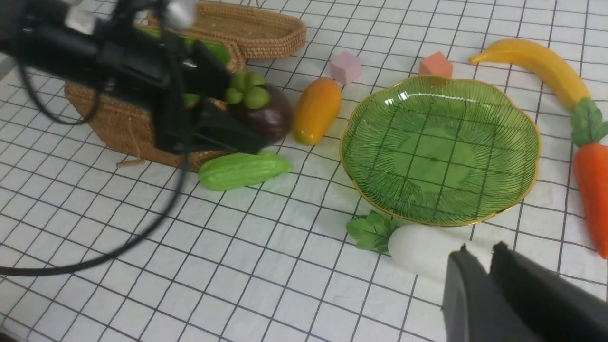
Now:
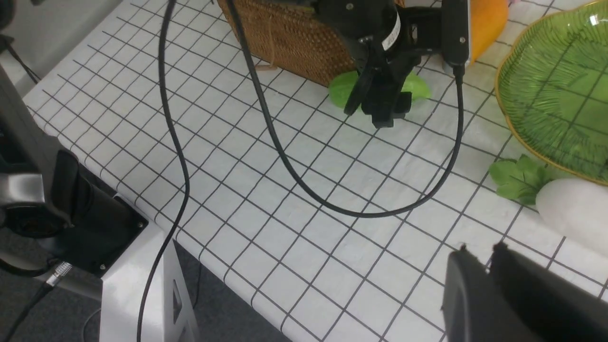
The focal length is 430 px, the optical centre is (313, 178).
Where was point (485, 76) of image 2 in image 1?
[333, 147]
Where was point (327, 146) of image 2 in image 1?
[204, 228]
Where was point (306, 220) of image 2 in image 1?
[192, 306]
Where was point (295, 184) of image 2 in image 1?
[177, 272]
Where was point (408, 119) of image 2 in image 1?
[276, 193]
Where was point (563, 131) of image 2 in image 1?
[400, 185]
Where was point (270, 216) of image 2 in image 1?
[155, 310]
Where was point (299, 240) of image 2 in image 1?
[188, 328]
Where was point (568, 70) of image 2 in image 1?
[395, 135]
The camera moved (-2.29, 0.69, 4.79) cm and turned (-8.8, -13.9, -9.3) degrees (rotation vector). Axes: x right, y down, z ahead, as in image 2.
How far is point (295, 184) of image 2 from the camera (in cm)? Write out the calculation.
In image 1: (177, 272)
Lens distortion: small
With the camera's turn undone = (177, 272) rotated by (8.8, 13.9, 9.3) degrees = (280, 188)
Parallax in x = 280 - 295 = -15 px
Pixels from centre = 280 - 313 = -33 px
Depth = (focal length · move right - pixels from centre · move ahead) / parallax = (430 · (-2.29) - (-33) · 4.79) / (-15) = (-984.7 - (-158.07)) / (-15) = -826.63 / (-15) = 55.1 cm
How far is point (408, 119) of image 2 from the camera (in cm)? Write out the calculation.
In image 1: (276, 193)
Lens distortion: small
With the camera's turn undone = (276, 193) rotated by (8.8, 13.9, 9.3) degrees = (384, 129)
Parallax in x = 384 - 408 = -24 px
Pixels from centre = 384 - 313 = 71 px
Depth = (focal length · move right - pixels from centre · move ahead) / parallax = (430 · (-2.29) - 71 · 4.79) / (-24) = (-984.7 - 340.09) / (-24) = -1324.79 / (-24) = 55.2 cm
